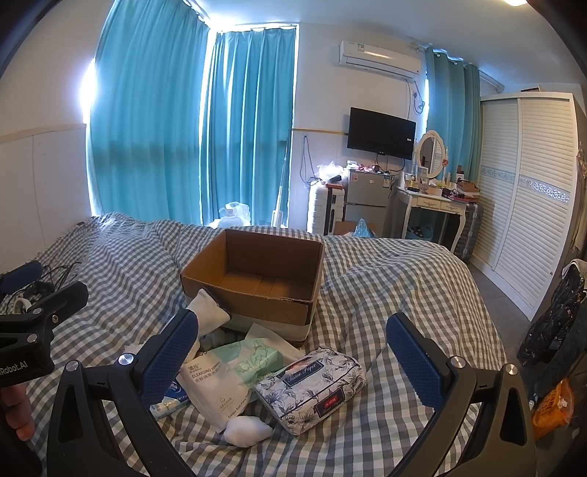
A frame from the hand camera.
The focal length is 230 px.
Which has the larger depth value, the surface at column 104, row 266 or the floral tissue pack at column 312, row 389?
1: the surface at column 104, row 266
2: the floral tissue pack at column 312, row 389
1: the surface at column 104, row 266

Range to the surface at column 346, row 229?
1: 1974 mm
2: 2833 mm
1: 1974 mm

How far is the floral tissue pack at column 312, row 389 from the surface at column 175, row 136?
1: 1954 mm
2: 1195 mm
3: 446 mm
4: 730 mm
1: 1954 mm

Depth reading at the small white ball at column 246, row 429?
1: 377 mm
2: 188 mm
2: 188 mm

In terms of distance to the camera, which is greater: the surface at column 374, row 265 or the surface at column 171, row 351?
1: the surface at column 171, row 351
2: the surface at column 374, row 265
2: the surface at column 374, row 265

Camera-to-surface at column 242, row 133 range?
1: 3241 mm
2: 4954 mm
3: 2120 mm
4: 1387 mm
3: 2120 mm

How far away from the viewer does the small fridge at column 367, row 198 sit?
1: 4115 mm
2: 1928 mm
2: 1928 mm

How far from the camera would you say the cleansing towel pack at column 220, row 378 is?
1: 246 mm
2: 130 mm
1: 246 mm

